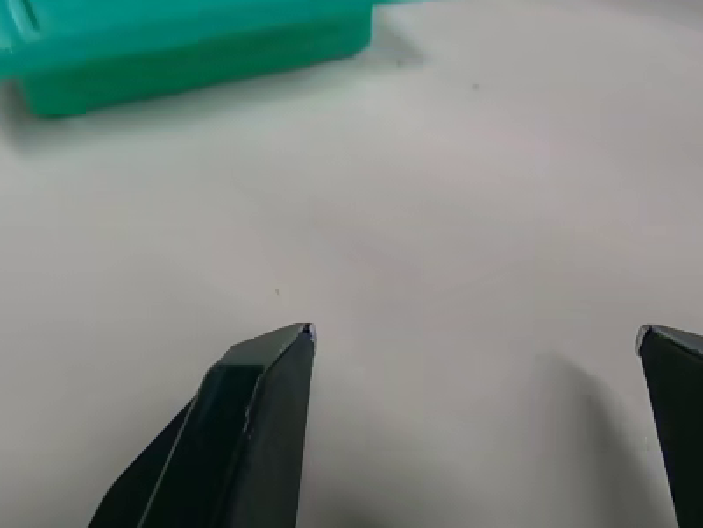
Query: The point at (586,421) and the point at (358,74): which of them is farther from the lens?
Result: the point at (358,74)
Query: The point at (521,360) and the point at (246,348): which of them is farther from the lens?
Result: the point at (521,360)
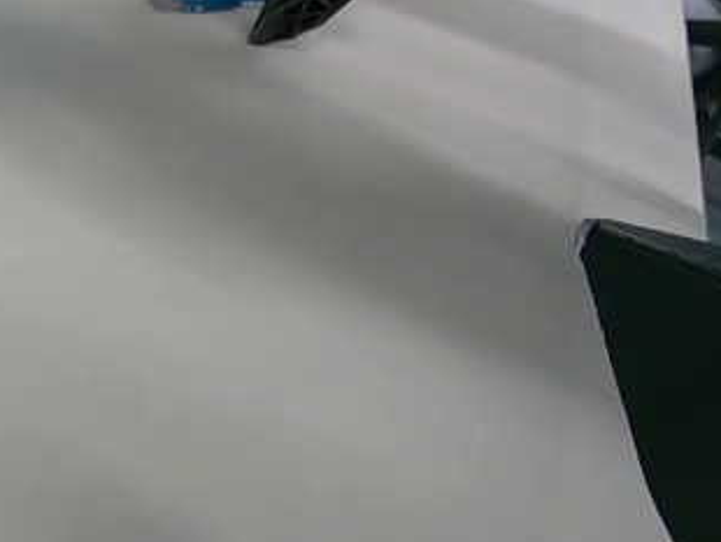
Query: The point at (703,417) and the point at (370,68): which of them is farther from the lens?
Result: the point at (370,68)
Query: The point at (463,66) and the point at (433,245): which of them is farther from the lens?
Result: the point at (463,66)
